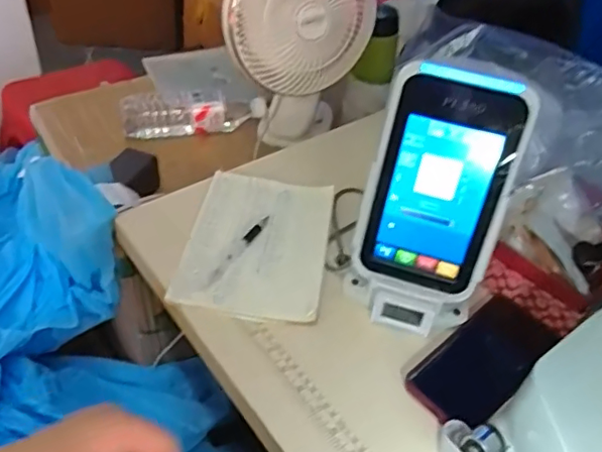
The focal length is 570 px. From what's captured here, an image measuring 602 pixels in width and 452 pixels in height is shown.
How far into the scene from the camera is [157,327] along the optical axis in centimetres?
86.6

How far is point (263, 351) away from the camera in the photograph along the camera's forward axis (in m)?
0.564

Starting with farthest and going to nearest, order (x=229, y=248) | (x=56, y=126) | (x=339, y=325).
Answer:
(x=56, y=126) → (x=229, y=248) → (x=339, y=325)

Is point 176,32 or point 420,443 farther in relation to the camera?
point 176,32

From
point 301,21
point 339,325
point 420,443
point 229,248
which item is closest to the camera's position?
point 420,443

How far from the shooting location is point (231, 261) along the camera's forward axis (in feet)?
2.087

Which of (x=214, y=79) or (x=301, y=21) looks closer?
(x=301, y=21)

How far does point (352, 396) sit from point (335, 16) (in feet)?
1.690

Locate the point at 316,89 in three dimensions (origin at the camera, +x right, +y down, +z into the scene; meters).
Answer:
(0.022, -0.200, 0.839)

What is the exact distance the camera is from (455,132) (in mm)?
527

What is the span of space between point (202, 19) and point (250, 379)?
4.785ft

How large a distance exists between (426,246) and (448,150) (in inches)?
3.98

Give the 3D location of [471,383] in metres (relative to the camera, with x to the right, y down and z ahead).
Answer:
(0.241, 0.223, 0.811)

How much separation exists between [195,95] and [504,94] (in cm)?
56.4

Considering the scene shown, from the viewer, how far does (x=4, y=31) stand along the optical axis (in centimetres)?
147.4

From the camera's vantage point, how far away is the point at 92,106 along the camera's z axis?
100.0 cm

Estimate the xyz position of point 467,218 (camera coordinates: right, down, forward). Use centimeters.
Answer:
(16.2, -0.7, 55.8)

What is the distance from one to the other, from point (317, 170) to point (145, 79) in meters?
0.449

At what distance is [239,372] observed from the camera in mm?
556

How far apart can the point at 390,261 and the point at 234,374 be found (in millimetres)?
194

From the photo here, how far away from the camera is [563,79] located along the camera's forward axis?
0.633 metres

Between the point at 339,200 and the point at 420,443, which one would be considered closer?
the point at 420,443

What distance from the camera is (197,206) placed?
0.733 metres
